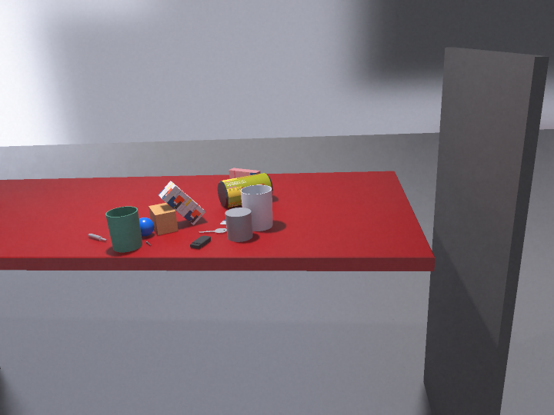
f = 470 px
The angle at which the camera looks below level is 20°.
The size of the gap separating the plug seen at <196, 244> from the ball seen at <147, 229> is 4.3 inches.
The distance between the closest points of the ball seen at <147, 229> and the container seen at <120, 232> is 0.3 inches.
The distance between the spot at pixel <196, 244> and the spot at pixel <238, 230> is 3.4 inches.
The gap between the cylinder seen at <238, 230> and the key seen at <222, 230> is 0.5 inches.
